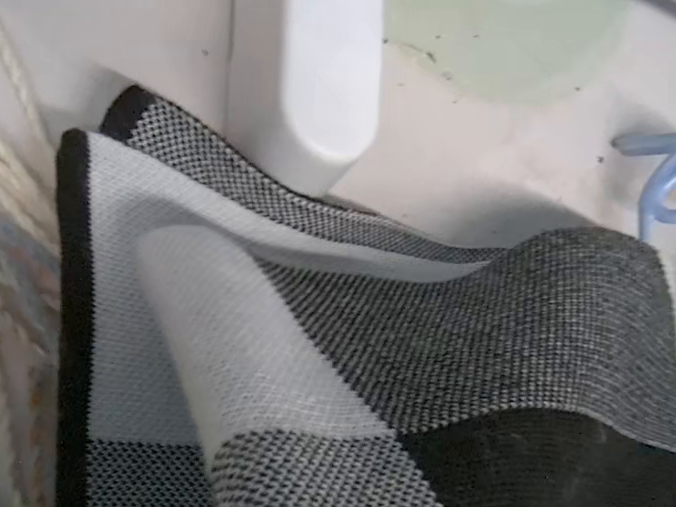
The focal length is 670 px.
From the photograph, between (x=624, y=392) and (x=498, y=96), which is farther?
(x=498, y=96)

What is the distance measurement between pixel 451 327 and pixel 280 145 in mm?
69

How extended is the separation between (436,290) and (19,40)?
137mm

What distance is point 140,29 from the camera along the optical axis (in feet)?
0.740

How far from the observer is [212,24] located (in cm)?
23.8

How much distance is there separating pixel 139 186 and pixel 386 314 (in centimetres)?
7.7

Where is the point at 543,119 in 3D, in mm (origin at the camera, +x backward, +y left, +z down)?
(-305, -86, -49)

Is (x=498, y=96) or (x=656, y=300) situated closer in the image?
(x=656, y=300)

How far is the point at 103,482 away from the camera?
165 mm

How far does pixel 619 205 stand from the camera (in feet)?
1.041

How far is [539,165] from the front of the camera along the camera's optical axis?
0.298 meters

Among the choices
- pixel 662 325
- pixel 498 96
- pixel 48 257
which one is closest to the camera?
pixel 48 257

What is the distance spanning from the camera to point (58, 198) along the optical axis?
18.7 centimetres

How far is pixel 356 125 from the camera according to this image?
20.6 cm

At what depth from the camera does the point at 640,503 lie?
0.633ft

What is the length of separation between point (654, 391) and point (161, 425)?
15.4 centimetres

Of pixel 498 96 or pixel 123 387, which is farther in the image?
pixel 498 96

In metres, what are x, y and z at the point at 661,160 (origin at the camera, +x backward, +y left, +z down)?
(-0.331, -0.150, -0.037)

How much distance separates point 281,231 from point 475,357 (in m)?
0.072

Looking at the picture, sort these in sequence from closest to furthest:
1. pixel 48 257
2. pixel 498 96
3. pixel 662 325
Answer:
pixel 48 257
pixel 662 325
pixel 498 96

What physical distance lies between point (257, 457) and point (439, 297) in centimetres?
11.1

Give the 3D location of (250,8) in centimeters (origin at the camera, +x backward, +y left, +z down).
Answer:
(-22.8, 2.7, -6.7)

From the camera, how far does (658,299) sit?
0.236 m
